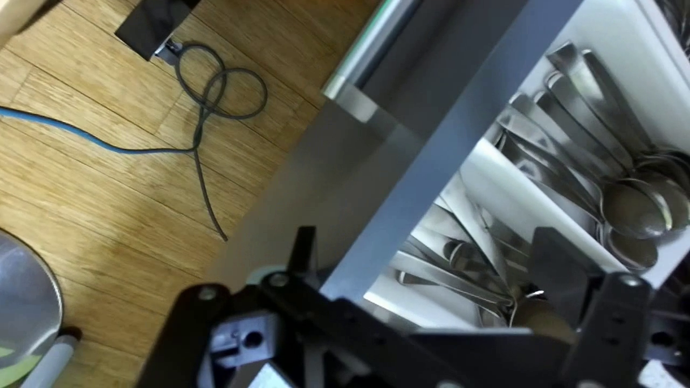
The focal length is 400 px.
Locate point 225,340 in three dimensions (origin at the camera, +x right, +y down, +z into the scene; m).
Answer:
(-0.032, 0.038, 0.102)

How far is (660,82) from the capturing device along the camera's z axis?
0.892 ft

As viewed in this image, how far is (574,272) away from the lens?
12.9 cm

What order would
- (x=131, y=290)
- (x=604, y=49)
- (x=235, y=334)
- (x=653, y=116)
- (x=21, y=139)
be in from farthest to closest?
(x=131, y=290) → (x=21, y=139) → (x=653, y=116) → (x=604, y=49) → (x=235, y=334)

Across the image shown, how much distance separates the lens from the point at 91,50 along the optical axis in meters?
0.82

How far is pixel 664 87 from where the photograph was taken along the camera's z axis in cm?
27.3

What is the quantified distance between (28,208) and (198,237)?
0.36m

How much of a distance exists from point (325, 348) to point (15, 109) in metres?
1.02

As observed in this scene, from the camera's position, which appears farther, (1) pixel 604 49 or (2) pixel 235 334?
(1) pixel 604 49

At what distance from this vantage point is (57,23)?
795 mm

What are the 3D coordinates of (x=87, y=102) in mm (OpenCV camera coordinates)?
(-560, -200, 852)

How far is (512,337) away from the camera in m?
0.09

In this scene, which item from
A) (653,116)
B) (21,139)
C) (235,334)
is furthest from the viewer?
(21,139)

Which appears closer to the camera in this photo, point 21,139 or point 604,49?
point 604,49

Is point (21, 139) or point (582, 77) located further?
point (21, 139)

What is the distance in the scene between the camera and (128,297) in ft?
3.31

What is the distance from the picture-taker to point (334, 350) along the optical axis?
8.6cm

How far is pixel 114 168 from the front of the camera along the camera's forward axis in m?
0.91

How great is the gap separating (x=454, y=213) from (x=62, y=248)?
99.2 centimetres

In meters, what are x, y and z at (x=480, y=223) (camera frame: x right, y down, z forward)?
(0.097, 0.021, 0.290)

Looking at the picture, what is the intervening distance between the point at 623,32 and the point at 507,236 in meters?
0.15

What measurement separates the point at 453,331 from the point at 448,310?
0.23m

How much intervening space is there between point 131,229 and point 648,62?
1.02 meters
